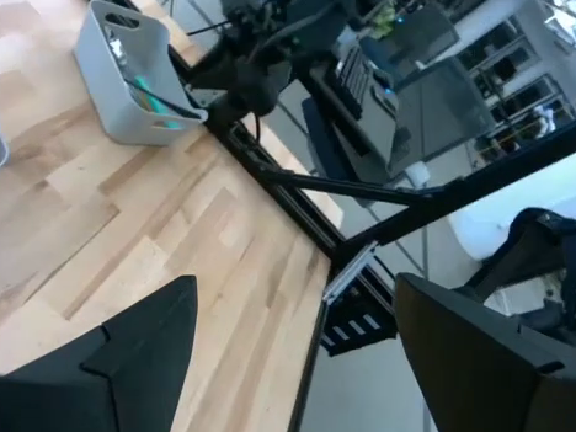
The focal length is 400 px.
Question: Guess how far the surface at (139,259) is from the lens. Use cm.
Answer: 49.3 cm

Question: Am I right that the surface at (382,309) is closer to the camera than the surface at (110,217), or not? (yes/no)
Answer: no

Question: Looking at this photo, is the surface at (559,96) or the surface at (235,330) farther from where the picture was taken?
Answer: the surface at (559,96)

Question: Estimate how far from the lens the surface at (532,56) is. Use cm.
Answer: 449.8 cm

